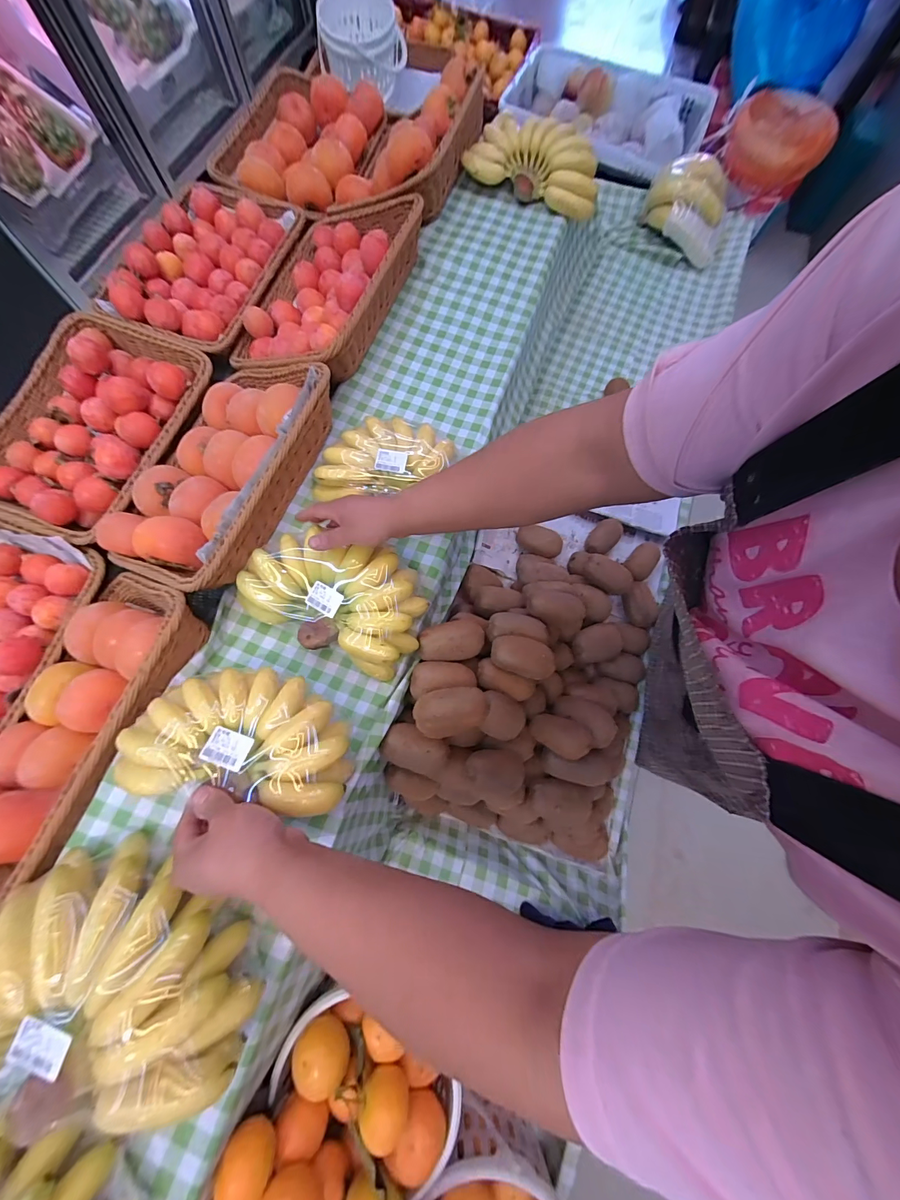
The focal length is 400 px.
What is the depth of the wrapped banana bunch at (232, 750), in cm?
38.8
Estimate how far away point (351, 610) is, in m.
0.445
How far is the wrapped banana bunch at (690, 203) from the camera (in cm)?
85.7
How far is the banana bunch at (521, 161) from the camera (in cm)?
68.0
